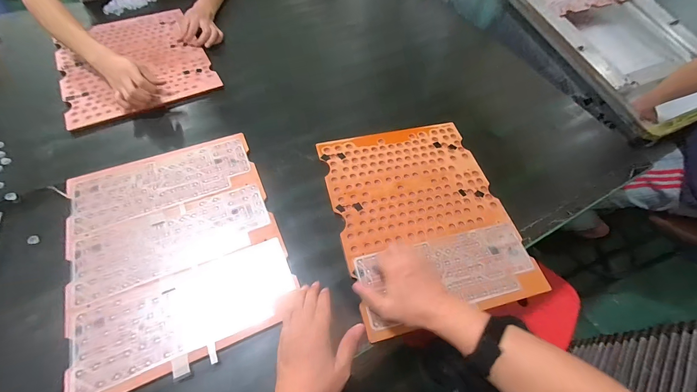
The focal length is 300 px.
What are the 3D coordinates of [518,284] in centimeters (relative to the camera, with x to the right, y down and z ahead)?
(27.8, 14.5, 48.7)

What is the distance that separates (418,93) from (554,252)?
89.6cm

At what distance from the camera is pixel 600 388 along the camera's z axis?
27.0cm

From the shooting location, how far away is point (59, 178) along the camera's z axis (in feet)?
1.79

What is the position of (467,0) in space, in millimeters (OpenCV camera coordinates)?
(407, -668, 1020)

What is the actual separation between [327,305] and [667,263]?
1458 millimetres

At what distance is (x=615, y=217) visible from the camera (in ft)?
3.81

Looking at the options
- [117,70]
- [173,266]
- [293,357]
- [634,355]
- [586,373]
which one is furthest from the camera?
[634,355]

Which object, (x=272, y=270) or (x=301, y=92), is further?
(x=301, y=92)

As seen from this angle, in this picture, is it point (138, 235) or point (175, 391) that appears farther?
point (138, 235)

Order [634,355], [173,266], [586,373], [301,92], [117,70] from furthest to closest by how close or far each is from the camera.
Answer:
[301,92] → [634,355] → [117,70] → [173,266] → [586,373]

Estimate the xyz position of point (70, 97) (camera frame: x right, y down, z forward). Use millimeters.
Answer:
(-594, -211, 637)

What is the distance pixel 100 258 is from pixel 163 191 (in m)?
0.14

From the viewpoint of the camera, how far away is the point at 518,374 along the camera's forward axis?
1.012 feet

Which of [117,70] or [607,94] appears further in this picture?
[607,94]

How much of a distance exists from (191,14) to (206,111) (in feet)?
0.95

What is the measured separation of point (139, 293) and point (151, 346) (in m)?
0.08

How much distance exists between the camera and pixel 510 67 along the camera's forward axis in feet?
3.18

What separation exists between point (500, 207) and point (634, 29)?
105.8cm

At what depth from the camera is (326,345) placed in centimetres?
35.6

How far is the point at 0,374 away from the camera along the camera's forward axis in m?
0.39

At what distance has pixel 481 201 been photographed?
1.867 ft

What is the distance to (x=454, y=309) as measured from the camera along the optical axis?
14.10 inches
